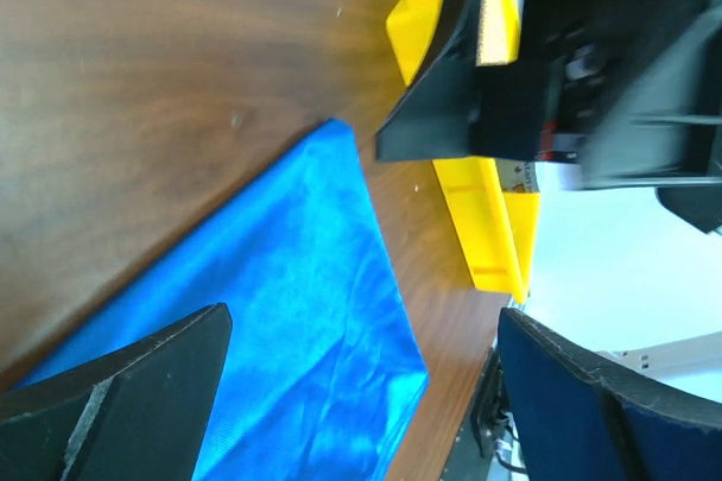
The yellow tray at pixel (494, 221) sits 35.2 cm from the gripper's fingertips.
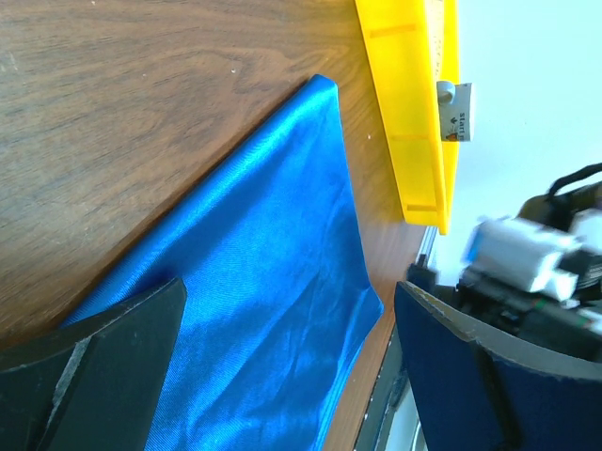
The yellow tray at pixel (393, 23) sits 28.1 cm from the gripper's fingertips.
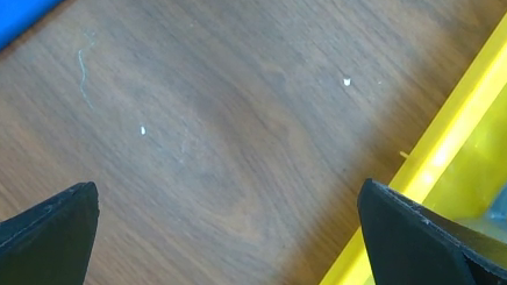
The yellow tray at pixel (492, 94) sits 16.5 cm from the gripper's fingertips.
